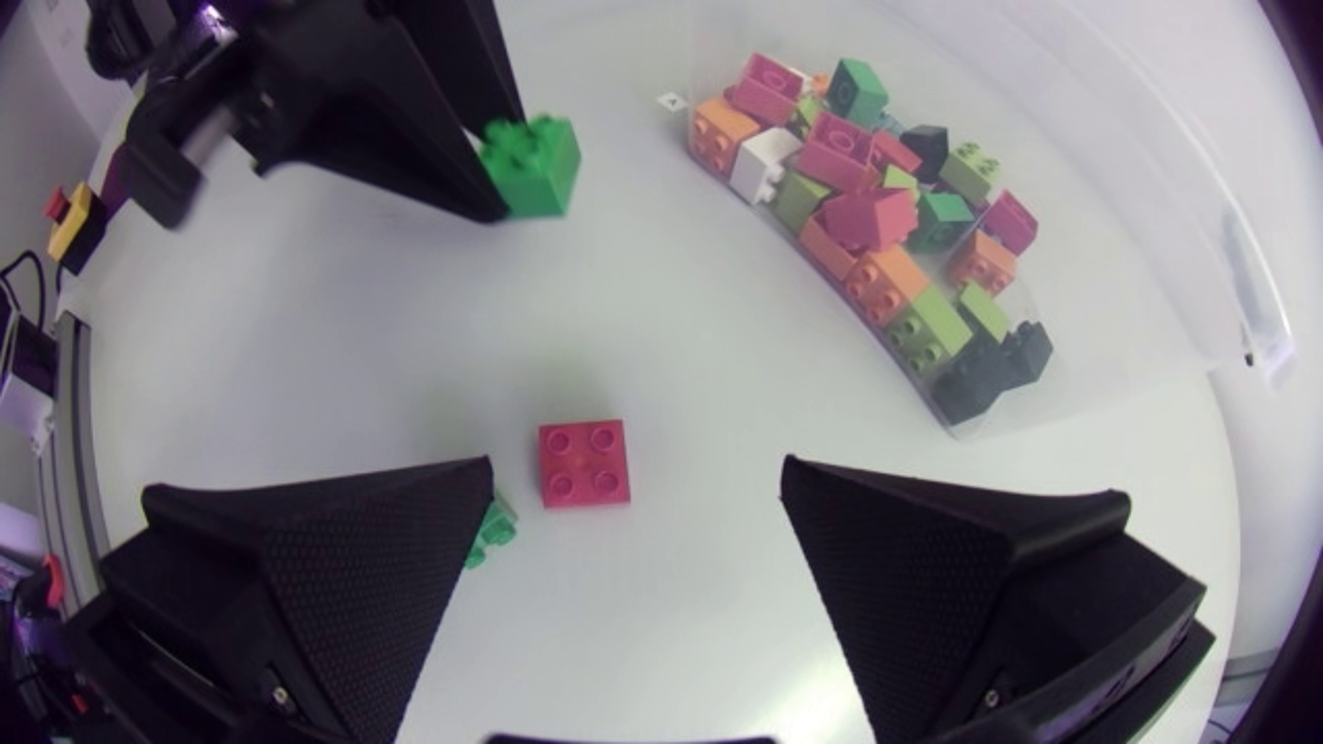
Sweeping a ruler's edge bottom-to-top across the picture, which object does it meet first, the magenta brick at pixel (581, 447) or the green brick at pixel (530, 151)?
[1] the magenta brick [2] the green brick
[1] the magenta brick
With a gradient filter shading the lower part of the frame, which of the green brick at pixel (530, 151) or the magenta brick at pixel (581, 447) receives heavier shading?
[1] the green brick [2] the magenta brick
[2] the magenta brick
